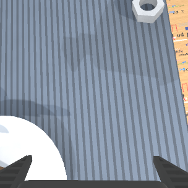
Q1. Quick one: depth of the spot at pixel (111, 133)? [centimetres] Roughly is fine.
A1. Estimated at 26 cm.

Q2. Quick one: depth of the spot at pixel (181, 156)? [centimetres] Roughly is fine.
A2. Estimated at 24 cm.

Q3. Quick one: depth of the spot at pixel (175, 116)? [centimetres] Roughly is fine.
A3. Estimated at 25 cm.

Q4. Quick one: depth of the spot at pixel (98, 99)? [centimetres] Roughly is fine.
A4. Estimated at 27 cm.

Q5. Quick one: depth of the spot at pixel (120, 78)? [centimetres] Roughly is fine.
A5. Estimated at 27 cm.

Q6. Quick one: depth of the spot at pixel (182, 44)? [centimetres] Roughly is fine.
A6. Estimated at 94 cm.

